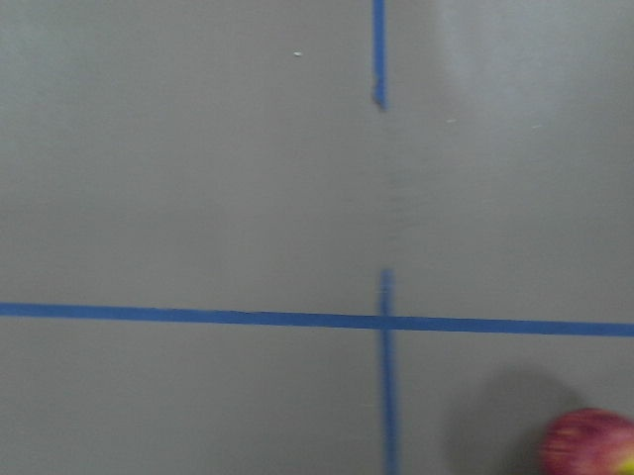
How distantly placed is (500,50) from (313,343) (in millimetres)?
283

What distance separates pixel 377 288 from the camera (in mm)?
347

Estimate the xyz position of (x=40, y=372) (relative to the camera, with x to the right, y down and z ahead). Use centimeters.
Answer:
(-20.1, 9.6, 33.3)

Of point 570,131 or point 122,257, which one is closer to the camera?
point 122,257

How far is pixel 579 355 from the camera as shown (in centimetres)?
34.1

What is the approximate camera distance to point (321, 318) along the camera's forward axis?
0.342 meters

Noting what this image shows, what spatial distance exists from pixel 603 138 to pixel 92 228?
41.1 cm

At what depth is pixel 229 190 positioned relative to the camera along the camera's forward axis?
1.180 ft

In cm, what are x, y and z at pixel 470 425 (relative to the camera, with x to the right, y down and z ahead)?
(10.9, 13.2, 33.0)

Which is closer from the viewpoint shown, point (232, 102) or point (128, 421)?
point (128, 421)

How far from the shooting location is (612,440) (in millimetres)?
276

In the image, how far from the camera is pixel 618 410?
0.334 meters

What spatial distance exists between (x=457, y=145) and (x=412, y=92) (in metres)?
0.057

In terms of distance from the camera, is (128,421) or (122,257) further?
(122,257)

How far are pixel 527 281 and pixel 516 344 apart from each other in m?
0.049

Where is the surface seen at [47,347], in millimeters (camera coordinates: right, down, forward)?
(-198, 79, 336)

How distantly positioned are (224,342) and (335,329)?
82 mm

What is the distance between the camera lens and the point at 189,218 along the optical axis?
1.166 ft

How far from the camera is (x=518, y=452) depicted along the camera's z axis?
1.073 feet

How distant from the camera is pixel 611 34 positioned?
1.268 ft

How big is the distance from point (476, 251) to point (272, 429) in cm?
20.1
